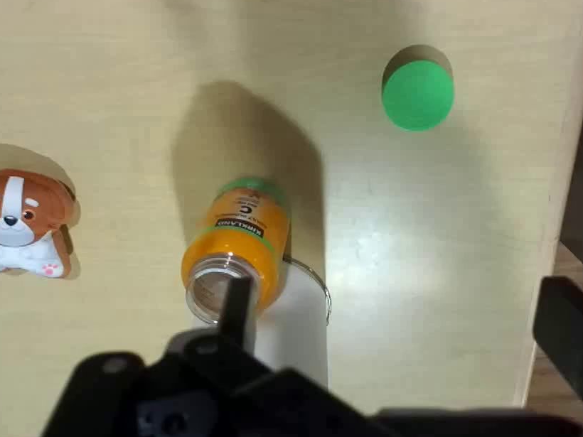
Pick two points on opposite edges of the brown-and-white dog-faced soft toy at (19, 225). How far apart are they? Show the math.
True size ≈ 11.2 cm
Opposite edges: (16, 267), (23, 171)
Size in pixels = √((23 − 16)² + (267 − 171)²) = 96 px
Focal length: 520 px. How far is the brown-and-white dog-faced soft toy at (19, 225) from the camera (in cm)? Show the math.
Distance from the camera = focal length × true size ÷ size in pixels = 520 × 11.2 ÷ 96 = 60.7 cm
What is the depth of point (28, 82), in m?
0.55
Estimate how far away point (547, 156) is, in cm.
54.7
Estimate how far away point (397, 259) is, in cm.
62.1
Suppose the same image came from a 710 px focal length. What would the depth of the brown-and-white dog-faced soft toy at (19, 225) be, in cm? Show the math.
Distance from the camera = focal length × true size ÷ size in pixels = 710 × 11.2 ÷ 96 = 82.8 cm
